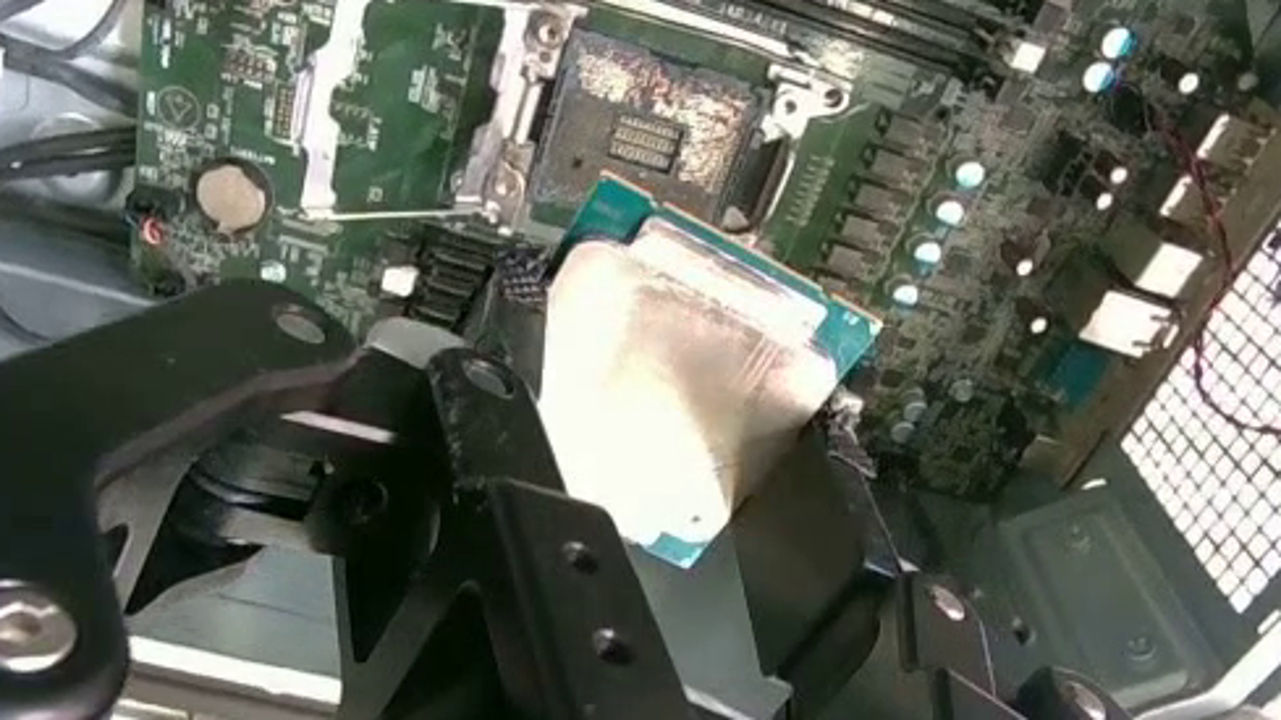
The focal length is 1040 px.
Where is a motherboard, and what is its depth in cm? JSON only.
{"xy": [915, 58], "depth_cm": 28.6}
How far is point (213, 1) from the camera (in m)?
0.281
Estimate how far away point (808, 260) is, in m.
0.323
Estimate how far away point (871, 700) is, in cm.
10.8
